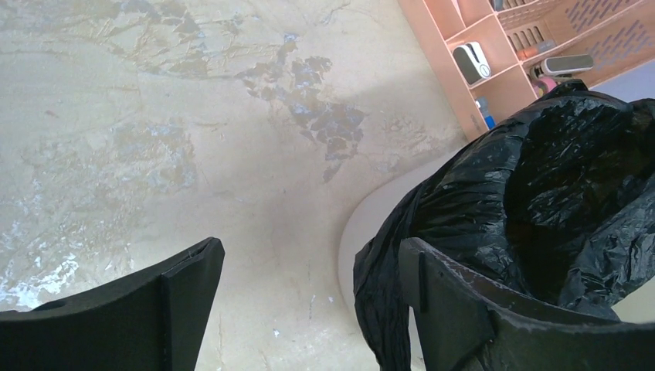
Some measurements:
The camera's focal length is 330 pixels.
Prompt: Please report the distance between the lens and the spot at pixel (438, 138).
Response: 500 mm.

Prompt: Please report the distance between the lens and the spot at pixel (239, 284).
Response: 352 mm.

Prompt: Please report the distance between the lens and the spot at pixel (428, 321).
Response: 120 mm.

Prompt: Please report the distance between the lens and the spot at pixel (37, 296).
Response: 287 mm.

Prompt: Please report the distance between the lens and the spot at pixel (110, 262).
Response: 312 mm.

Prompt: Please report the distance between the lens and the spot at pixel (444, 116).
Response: 514 mm.

